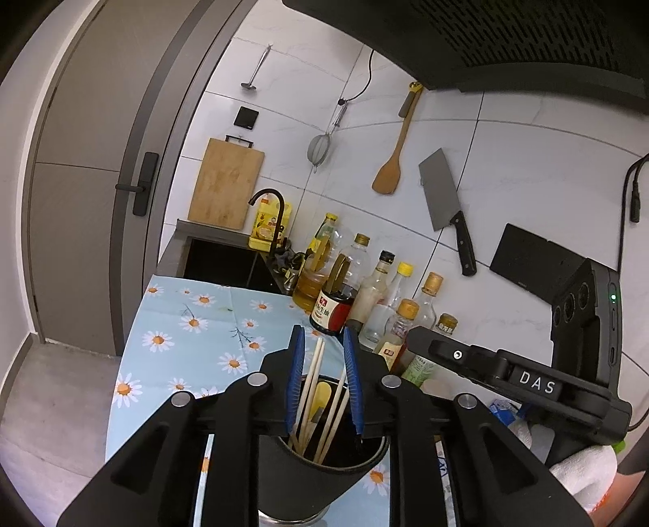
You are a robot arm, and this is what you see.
1. How far does the tabletop located at column 195, row 324 lie from the point of view of this shot? [millimeters]
454 millimeters.
2. Which of these is closer to the viewer: pixel column 444, row 256 or pixel column 288, row 106?
Pixel column 444, row 256.
3. What's the depth to pixel column 370, row 317? [millimeters]
520 millimeters.
4. Estimate the camera's range to pixel column 237, row 355. [millimeters]
427 millimeters.
